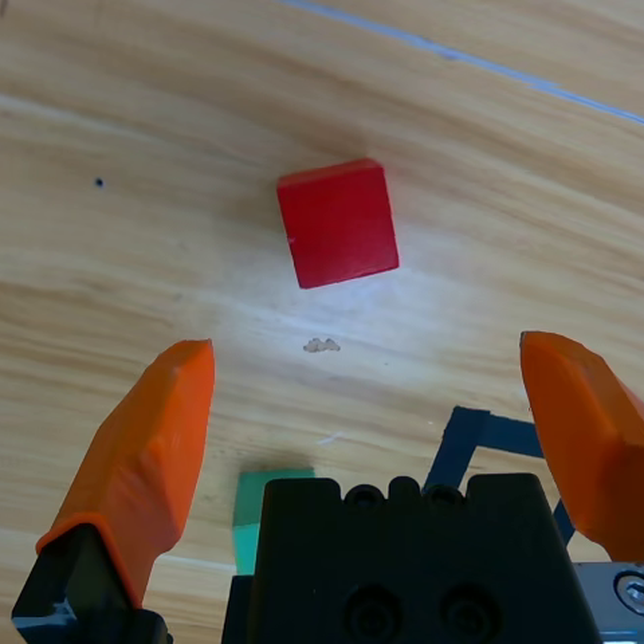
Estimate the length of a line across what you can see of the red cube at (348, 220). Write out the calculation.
Actual span ≈ 4.1 cm
Opposite edges: (286, 234), (392, 211)
Span in the image = sqrt((392 - 286)^2 + (234 - 211)^2) = 108 px
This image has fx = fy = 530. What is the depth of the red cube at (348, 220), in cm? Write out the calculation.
Depth = focal length * actual span / span in the image = 530 * 4.1 / 108 = 20.1 cm
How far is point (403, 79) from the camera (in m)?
0.218
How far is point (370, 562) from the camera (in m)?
0.068
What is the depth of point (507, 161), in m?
0.233
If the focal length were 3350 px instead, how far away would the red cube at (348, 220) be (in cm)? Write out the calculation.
Depth = focal length * actual span / span in the image = 3350 * 4.1 / 108 = 127.2 cm
